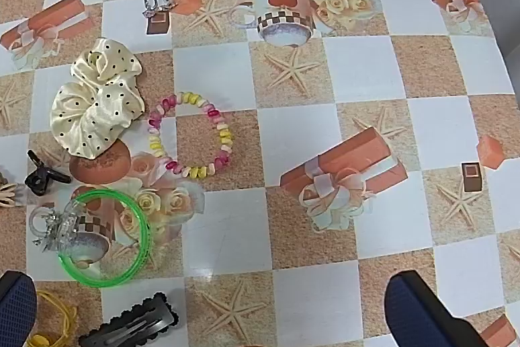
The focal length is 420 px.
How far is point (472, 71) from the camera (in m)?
0.33
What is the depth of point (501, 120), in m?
0.32
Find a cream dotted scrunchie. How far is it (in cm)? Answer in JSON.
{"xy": [94, 107], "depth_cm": 30.4}
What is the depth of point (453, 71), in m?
0.33
